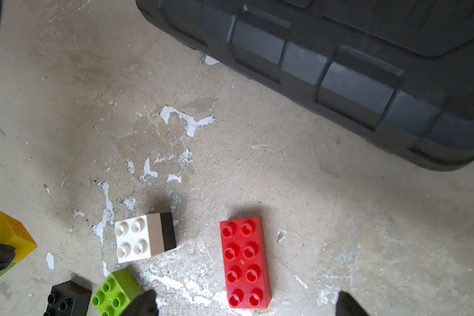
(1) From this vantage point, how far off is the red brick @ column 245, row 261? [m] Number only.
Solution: 0.207
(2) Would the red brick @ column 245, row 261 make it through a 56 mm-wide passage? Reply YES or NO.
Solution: YES
